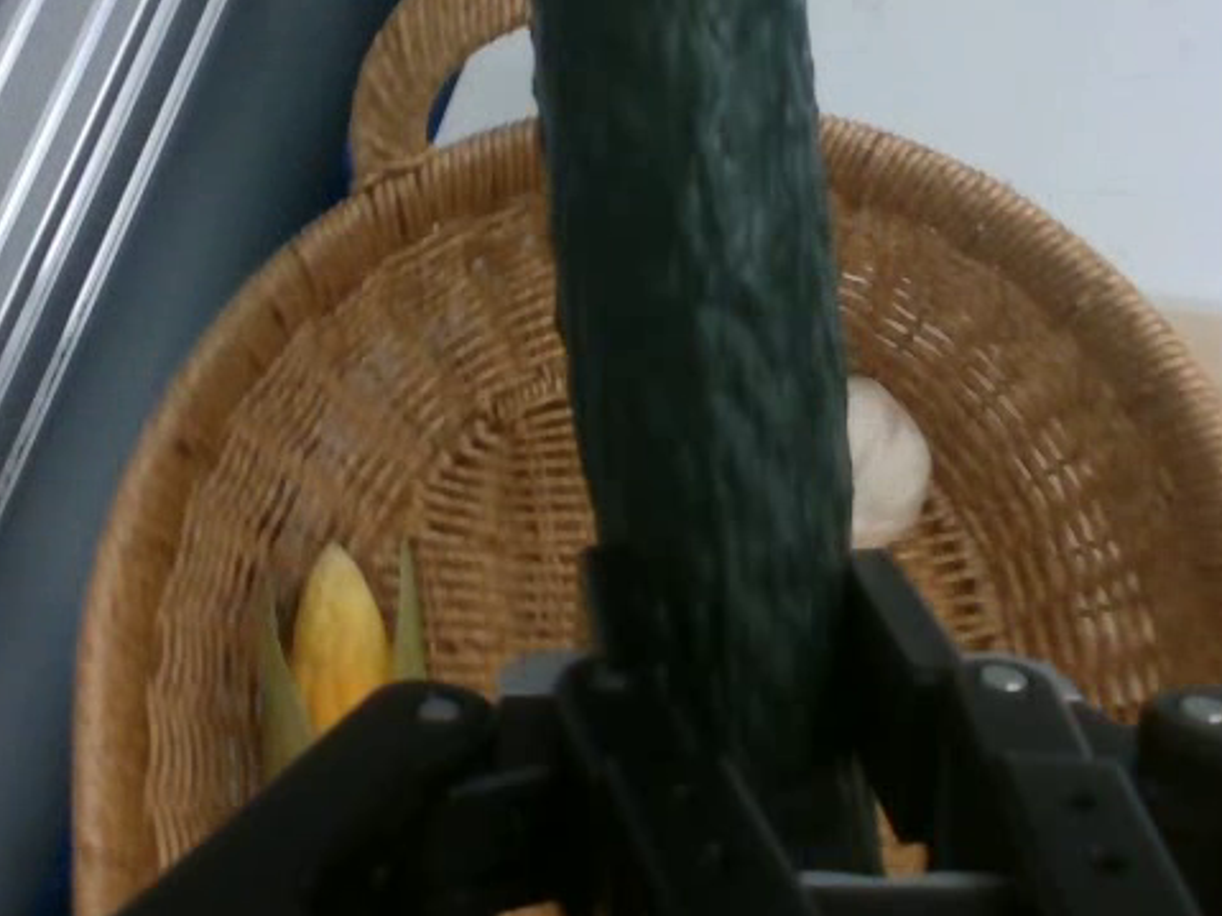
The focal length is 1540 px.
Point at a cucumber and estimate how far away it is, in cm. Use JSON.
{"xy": [674, 62], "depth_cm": 14.4}
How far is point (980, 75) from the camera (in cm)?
45.2
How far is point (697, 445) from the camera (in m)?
0.148
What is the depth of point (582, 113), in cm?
14.8
